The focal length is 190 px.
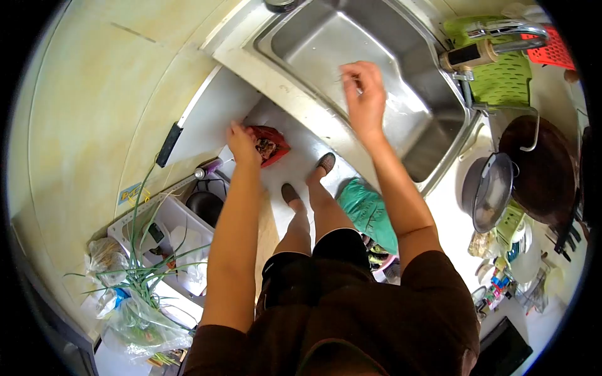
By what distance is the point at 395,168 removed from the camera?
0.997 feet

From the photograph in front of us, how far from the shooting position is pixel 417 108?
1.933 ft

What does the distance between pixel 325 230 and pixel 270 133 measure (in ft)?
2.190

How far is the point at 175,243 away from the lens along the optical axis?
2.161 ft

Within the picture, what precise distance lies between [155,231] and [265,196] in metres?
0.697

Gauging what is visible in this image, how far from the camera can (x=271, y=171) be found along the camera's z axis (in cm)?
128.9

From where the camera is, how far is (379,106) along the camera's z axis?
26.6cm

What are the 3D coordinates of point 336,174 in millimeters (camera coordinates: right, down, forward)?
(222, -23, 1222)

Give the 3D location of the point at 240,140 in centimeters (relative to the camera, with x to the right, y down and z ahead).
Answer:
(-13.2, -8.1, 39.9)

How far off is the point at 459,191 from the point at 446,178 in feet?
0.263

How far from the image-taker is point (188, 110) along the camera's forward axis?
448 millimetres

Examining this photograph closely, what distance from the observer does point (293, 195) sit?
4.012 feet

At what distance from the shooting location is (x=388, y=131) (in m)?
0.633

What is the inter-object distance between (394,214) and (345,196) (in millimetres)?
832

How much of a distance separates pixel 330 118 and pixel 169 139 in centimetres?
45.4

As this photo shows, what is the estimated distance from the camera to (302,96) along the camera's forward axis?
0.403 meters

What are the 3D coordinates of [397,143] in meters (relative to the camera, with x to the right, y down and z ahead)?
(0.344, -0.124, 0.621)

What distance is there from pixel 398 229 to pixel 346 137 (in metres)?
0.232
